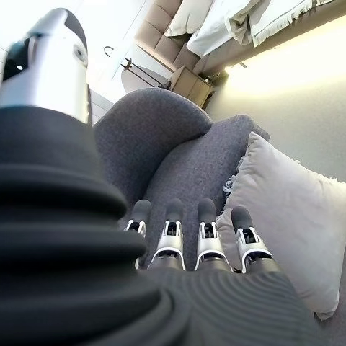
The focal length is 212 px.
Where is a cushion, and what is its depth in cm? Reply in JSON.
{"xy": [292, 216], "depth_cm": 56.0}
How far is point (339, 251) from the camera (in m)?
0.59
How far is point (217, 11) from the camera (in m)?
1.58
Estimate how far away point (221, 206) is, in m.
0.66
